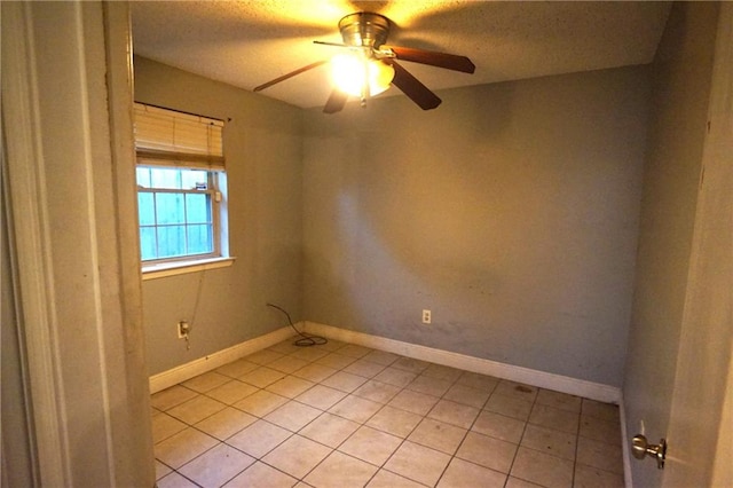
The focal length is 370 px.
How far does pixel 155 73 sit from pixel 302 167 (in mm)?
1555

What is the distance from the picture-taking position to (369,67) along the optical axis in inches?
73.2

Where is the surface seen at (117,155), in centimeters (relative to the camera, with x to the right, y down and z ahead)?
(-35, -12, 51)

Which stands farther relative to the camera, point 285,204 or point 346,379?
point 285,204

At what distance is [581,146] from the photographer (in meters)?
2.62

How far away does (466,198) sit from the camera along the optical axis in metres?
3.05

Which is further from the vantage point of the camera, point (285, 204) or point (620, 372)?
point (285, 204)

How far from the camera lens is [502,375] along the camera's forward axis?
303 centimetres

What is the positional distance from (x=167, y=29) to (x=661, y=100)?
2.72 m

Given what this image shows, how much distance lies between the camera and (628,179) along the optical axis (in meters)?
2.49

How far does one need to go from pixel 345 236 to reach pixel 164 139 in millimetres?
1746

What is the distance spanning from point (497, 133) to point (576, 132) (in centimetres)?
54

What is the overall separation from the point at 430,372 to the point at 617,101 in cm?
243

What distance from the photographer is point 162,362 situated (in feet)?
9.04

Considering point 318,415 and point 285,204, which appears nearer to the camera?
point 318,415

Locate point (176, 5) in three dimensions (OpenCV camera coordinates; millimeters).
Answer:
(-930, -1172, 1814)

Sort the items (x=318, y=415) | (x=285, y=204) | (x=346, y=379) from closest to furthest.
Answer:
(x=318, y=415)
(x=346, y=379)
(x=285, y=204)

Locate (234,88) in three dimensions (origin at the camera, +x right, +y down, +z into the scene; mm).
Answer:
(-1111, -1304, 3105)

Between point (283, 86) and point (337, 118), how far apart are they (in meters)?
0.66

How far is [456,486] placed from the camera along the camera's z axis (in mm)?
1870

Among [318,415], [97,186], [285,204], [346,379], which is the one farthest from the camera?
[285,204]

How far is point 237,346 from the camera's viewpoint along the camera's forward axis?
3316mm

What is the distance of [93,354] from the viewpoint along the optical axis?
497 millimetres
